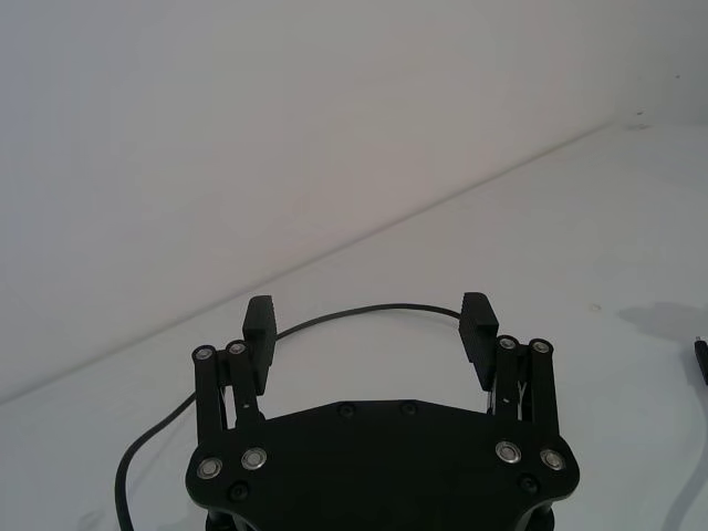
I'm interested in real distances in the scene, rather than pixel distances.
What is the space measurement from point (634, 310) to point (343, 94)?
0.997ft

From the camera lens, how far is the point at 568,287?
0.358 meters

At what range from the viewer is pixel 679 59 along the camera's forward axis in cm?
64.8

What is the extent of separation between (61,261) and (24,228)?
3.7cm

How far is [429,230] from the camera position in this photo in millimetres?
467

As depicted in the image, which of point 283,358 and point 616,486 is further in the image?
point 283,358

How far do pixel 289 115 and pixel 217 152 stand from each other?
0.072 meters

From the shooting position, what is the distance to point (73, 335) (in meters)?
0.387

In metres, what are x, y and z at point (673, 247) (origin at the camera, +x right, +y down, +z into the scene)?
(0.288, -0.018, 0.387)

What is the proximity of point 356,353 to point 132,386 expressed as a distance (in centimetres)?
19.5

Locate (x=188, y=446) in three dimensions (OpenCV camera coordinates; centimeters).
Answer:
(-11.7, 12.8, 30.8)

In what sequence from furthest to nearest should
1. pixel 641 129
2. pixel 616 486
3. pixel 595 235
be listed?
pixel 641 129 → pixel 595 235 → pixel 616 486

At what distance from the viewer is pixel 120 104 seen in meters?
0.320

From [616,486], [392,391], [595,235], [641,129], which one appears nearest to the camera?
[616,486]

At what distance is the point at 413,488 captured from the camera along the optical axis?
0.090 m

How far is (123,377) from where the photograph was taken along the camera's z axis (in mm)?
376

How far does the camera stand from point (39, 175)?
314mm

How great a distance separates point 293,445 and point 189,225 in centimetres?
33.1

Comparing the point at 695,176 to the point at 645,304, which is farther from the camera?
the point at 695,176

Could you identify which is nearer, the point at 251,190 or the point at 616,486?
the point at 616,486

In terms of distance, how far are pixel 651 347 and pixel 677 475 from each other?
95mm

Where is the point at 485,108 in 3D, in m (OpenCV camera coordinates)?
(0.153, -0.184, 0.503)

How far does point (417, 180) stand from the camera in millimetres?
499
